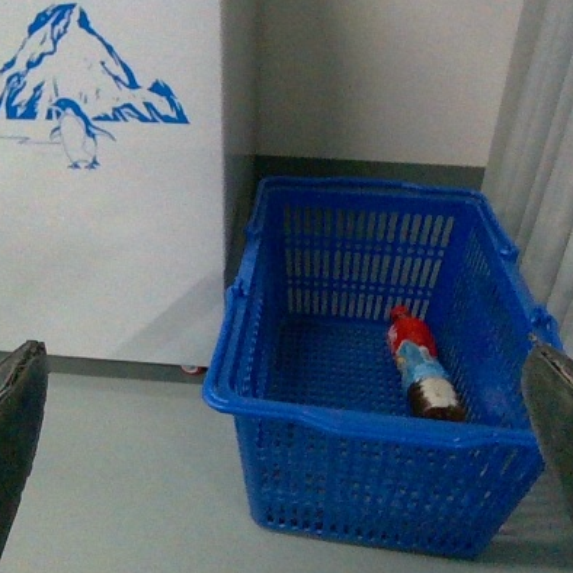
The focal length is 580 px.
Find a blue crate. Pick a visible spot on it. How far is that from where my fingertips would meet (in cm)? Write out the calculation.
Where the fingertips would meet: pixel (278, 364), depth ≈ 10.0 cm
Blue crate: pixel (351, 487), depth ≈ 58.5 cm
Forward = object depth - fingertip depth = 58.5 - 10.0 = 48.5 cm
Right of the fingertips ≈ 11.2 cm
Down from the fingertips ≈ 23.5 cm
Total distance = √(forward² + right² + down²) = √(48.5² + 11.2² + 23.5²) = 55.0 cm
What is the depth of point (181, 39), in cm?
56.8
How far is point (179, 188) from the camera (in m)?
0.651
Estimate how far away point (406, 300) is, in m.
0.889
